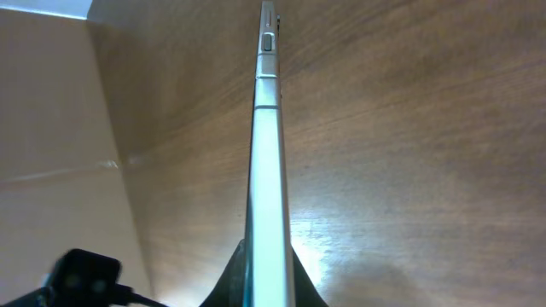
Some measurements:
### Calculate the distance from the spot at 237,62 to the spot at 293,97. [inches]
4.2 inches

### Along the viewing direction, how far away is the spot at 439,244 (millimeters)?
226 millimeters

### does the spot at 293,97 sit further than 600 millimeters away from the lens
nope

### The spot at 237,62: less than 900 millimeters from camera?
yep

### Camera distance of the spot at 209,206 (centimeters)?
46.6 centimeters

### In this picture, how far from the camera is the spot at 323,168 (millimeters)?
294 millimeters

